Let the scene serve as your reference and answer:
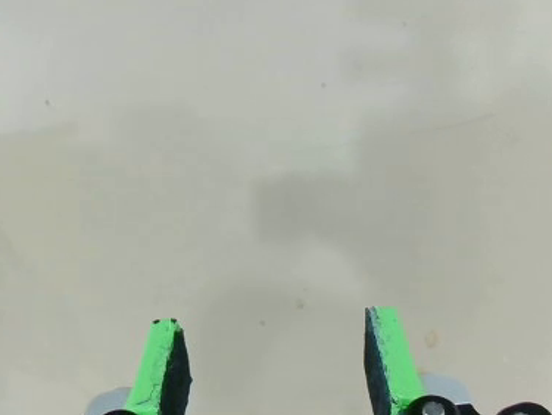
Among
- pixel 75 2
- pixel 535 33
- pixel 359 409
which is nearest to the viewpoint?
pixel 535 33

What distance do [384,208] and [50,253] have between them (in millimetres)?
211

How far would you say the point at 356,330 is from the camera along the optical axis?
297 mm

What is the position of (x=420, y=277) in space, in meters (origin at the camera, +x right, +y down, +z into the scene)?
(0.079, 0.038, 0.284)

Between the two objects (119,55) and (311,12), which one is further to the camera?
(119,55)

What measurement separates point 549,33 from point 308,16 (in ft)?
0.414

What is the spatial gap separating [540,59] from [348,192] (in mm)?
125

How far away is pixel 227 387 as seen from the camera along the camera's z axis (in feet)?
1.059

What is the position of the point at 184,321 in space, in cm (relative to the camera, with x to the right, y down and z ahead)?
(-5.6, 6.9, 31.7)

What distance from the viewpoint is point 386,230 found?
11.07 inches

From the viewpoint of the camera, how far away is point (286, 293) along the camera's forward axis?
11.82 inches

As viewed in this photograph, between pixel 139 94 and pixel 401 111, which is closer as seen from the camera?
pixel 401 111

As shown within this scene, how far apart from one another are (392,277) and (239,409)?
0.132m

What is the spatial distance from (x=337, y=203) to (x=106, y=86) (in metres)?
0.147

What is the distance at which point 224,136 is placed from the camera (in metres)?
0.286

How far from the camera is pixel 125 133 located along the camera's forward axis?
29.6 cm

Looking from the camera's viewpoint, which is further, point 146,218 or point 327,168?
point 146,218

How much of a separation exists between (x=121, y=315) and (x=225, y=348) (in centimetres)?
7.1

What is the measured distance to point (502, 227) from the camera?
0.269m

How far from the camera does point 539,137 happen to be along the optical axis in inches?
10.01

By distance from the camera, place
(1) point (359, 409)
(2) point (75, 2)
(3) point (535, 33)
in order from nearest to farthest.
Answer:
(3) point (535, 33), (2) point (75, 2), (1) point (359, 409)

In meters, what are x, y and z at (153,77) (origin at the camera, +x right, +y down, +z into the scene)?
(-0.068, -0.072, 0.286)

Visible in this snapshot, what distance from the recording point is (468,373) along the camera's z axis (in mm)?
290
